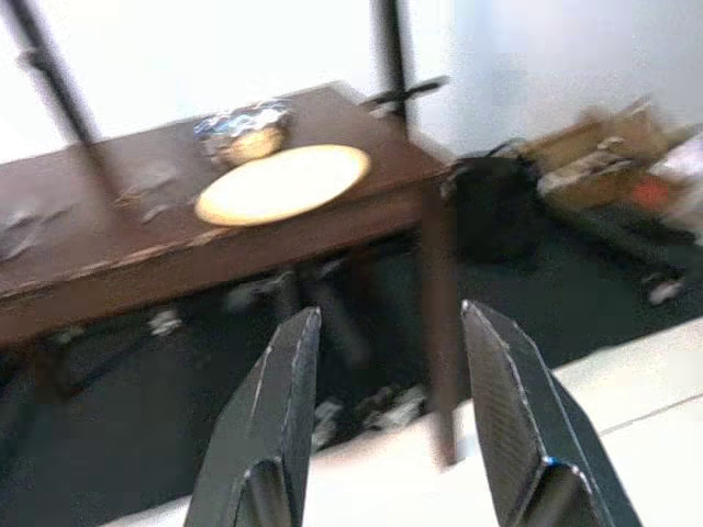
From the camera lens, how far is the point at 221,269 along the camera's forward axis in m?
0.526

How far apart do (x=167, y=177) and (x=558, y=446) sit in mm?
707

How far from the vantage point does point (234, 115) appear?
71.1cm

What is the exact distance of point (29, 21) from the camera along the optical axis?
97.5 centimetres

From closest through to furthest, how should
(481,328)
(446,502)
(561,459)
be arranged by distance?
(561,459)
(481,328)
(446,502)

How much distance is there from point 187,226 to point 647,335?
99.4cm

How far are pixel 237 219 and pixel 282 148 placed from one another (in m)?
0.229

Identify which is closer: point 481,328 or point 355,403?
point 481,328

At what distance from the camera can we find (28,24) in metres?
0.976

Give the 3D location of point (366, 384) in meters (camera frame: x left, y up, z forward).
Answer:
(-0.029, -0.266, 0.953)

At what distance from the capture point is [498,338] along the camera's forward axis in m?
0.089

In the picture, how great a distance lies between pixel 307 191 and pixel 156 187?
0.262 meters

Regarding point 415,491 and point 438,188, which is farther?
point 415,491

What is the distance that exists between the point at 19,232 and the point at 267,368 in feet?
2.210

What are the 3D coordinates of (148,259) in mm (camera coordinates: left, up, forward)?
(227, 1, 498)

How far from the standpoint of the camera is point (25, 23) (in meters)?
0.974

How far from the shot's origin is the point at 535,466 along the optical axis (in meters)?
0.068

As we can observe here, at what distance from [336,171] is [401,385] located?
0.529m

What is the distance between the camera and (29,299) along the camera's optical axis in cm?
48.7

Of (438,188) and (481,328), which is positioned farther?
(438,188)

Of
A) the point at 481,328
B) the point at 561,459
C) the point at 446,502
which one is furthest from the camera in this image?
the point at 446,502

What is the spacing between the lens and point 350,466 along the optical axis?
86.4 centimetres

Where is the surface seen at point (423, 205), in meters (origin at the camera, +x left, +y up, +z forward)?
(-0.087, 0.068, 0.556)
